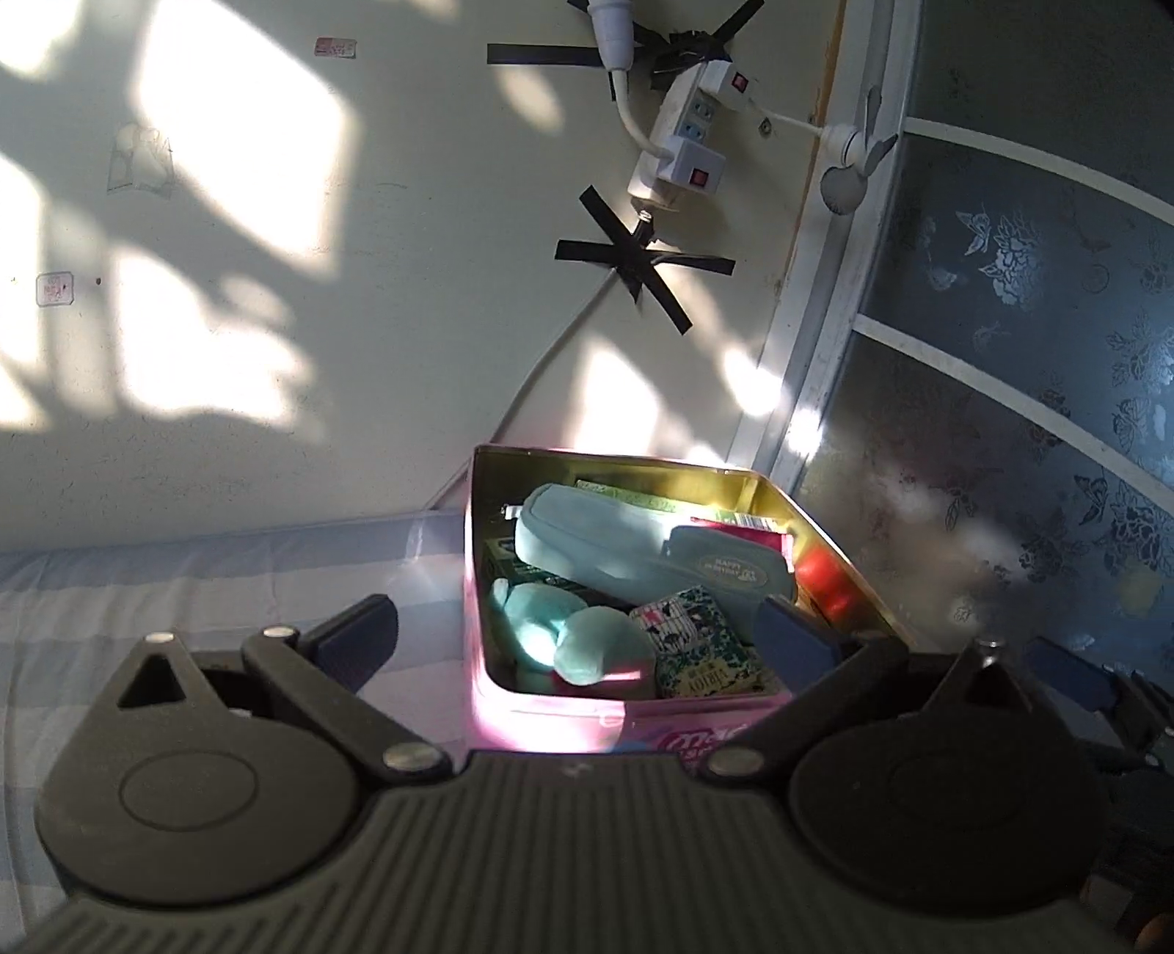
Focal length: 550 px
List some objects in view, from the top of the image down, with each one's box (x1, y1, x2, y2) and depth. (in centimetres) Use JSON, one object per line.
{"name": "black tape", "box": [712, 0, 765, 47], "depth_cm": 40.7}
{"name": "black tape", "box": [486, 43, 602, 68], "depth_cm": 33.0}
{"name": "white power strip", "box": [628, 61, 753, 209], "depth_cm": 39.5}
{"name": "small white fan", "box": [758, 86, 898, 215], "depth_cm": 39.0}
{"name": "black tape", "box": [555, 186, 735, 335], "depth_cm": 48.2}
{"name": "pink metal tin box", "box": [464, 445, 912, 765], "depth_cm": 23.9}
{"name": "light blue pencil case", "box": [514, 484, 795, 642], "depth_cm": 38.6}
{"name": "teal plush toy", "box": [491, 578, 655, 691], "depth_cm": 29.1}

